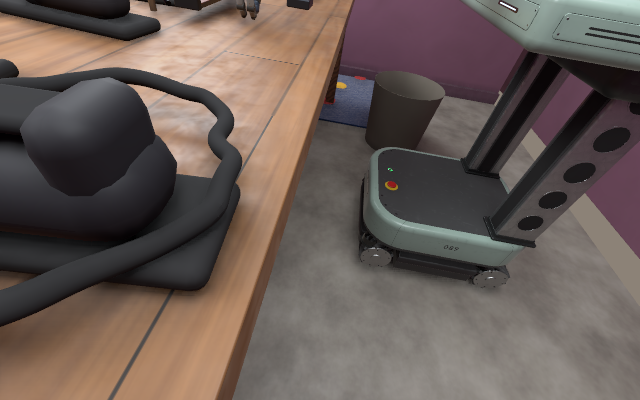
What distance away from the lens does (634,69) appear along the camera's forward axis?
18.83 inches

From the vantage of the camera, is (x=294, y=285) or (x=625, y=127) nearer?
(x=625, y=127)

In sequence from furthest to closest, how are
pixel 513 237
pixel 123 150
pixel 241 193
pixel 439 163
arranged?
pixel 439 163 > pixel 513 237 > pixel 241 193 > pixel 123 150

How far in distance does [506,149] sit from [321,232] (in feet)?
2.55

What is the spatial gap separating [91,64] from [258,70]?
231 mm

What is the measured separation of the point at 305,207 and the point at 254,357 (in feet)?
2.06

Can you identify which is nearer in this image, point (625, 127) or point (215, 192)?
point (215, 192)

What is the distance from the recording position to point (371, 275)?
3.430ft

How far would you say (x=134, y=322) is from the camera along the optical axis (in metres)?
0.16

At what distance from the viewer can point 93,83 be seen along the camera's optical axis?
144 mm

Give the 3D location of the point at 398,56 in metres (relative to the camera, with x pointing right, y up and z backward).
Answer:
(0.646, 1.180, -2.312)

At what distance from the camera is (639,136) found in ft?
2.05

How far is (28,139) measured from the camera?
0.12m

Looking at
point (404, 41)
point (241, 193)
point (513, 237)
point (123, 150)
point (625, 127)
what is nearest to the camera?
point (123, 150)

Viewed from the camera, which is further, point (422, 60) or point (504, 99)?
point (422, 60)

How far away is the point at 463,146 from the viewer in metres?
1.83

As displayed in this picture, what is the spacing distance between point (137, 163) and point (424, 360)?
3.145ft

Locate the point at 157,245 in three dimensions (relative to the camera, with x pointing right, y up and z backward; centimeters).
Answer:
(-9.4, -2.6, -16.3)

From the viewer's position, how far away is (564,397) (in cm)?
82.9

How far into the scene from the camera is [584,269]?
1.20 m

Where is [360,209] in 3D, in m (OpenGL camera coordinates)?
(0.164, -0.038, -1.139)

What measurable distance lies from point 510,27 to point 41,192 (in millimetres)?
712

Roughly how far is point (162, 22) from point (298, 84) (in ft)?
1.21
